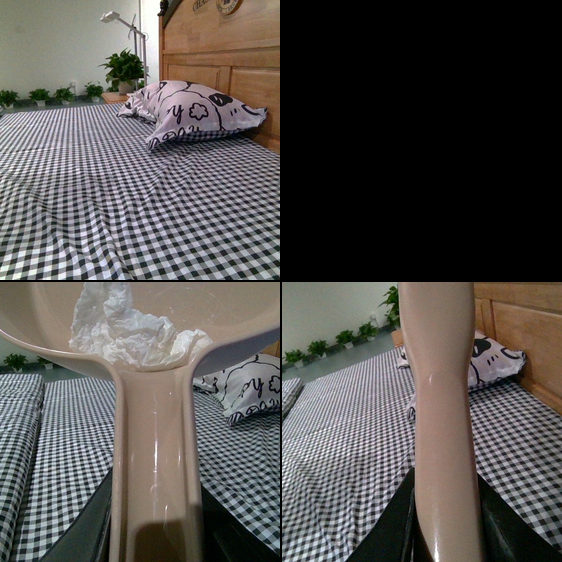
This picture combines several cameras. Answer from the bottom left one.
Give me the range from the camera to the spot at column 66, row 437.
77.9 cm.

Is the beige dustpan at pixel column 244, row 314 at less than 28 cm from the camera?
Yep.

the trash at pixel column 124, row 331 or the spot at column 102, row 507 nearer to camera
The spot at column 102, row 507.

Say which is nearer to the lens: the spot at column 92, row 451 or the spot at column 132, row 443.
The spot at column 132, row 443.

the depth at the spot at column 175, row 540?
7.2 cm.

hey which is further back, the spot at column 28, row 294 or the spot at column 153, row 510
The spot at column 28, row 294.

